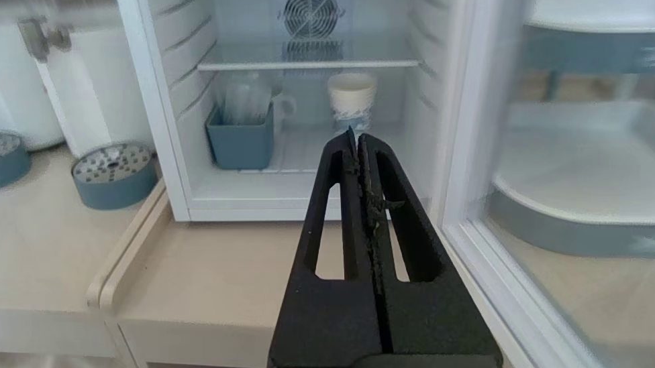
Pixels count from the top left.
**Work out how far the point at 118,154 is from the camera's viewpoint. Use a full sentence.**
The distance from the camera to the point at 118,154 is 694 mm.

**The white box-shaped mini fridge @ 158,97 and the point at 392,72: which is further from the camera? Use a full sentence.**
For the white box-shaped mini fridge @ 158,97 versus the point at 392,72, the deeper object is the point at 392,72.

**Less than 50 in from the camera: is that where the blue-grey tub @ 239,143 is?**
Yes.

